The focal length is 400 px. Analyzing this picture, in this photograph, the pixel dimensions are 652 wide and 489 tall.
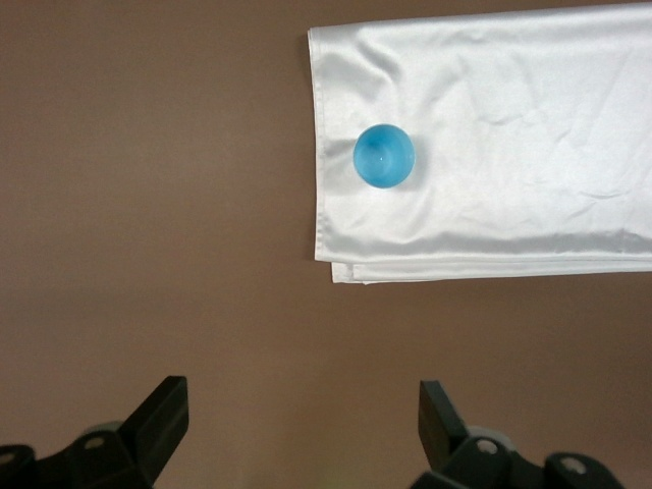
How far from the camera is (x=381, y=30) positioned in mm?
518

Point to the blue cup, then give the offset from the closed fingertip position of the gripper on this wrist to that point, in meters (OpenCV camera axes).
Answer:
(384, 156), offset (0.075, -0.171, 0.300)

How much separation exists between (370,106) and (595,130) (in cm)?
30.9

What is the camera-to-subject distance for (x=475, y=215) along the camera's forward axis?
55.9 centimetres

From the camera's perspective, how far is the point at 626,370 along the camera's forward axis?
23.30 inches

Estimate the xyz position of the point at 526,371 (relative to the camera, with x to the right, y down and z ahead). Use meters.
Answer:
(0.301, 0.187, 0.599)

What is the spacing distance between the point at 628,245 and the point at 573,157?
149 mm

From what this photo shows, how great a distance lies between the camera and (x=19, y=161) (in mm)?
576

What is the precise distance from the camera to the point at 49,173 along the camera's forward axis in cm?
57.8

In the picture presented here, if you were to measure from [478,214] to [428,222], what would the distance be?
71 millimetres

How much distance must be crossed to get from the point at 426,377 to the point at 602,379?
10.50 inches

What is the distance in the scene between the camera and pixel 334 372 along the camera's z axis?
0.614 metres

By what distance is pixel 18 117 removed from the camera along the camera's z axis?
0.565 metres

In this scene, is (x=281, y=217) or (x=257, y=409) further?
(x=257, y=409)

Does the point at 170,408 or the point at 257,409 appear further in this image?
the point at 257,409

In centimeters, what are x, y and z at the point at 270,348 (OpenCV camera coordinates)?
(-9.1, 15.5, 61.1)

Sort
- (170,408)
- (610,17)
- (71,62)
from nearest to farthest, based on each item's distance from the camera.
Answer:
1. (170,408)
2. (610,17)
3. (71,62)

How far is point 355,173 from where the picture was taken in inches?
21.98
